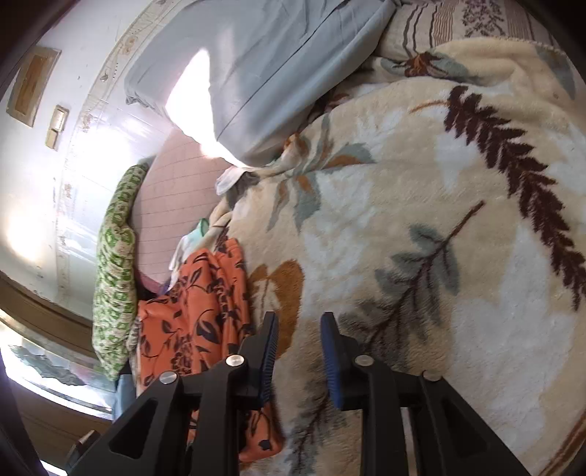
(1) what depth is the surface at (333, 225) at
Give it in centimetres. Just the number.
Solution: 19.5
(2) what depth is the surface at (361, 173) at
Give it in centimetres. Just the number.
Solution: 18.8
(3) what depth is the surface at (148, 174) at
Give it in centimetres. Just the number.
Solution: 45.1
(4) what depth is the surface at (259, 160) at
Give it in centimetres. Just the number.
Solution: 27.8
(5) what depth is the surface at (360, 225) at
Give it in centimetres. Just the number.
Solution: 17.4
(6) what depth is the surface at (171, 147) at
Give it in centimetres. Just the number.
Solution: 39.0
